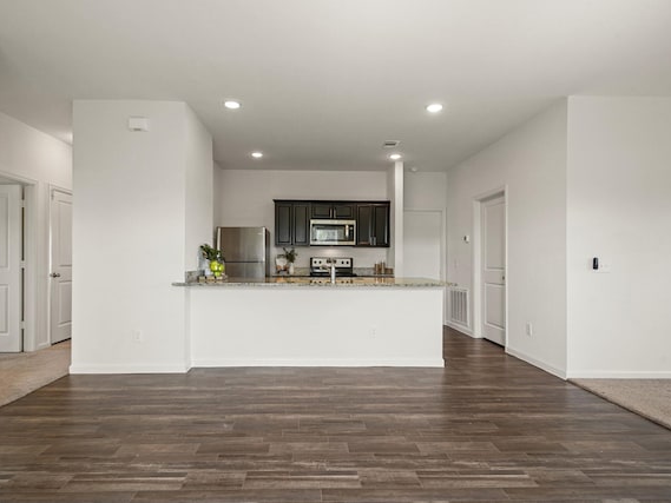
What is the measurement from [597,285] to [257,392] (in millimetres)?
3314

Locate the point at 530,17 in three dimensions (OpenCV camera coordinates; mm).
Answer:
(1226, -1484, 2622)

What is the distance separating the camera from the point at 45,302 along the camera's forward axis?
500 cm

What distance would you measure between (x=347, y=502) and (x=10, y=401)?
2.91 m

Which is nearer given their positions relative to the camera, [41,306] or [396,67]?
[396,67]

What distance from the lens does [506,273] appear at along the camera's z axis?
505 centimetres

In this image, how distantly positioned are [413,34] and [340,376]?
2988 mm

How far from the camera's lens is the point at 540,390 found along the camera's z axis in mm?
3612

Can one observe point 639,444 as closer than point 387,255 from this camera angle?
Yes

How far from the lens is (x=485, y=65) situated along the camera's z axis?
3265 mm

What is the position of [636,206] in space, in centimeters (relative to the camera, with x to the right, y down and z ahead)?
(285, -43, 399)

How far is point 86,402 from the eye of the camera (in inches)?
124

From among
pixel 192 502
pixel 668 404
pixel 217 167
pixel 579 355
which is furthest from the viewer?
pixel 217 167

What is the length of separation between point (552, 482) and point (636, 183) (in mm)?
3134

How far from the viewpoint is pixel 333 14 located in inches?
101

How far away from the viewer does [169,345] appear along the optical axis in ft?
13.1

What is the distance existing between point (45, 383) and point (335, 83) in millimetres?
3751

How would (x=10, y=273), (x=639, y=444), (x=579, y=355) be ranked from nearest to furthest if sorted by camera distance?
1. (x=639, y=444)
2. (x=579, y=355)
3. (x=10, y=273)

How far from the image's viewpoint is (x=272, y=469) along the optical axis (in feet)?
7.24

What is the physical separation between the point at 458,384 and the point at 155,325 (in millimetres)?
2956

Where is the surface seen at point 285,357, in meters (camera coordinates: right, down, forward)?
(-0.53, 1.14, 4.33)

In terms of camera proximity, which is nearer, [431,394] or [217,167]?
[431,394]

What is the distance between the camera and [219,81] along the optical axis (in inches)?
138
